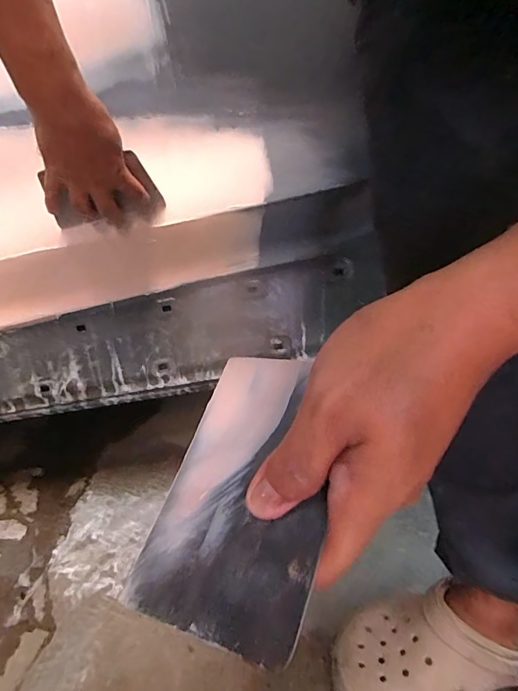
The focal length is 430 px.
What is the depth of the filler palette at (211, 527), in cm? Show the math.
Opposite edges: (311, 359), (186, 631)
Physical size ≈ 14.6 cm
Apparent size = sqrt((311 - 186)^2 + (631 - 359)^2) = 299 px
Depth = focal length * physical size / apparent size = 430 * 14.6 / 299 = 21.0 cm
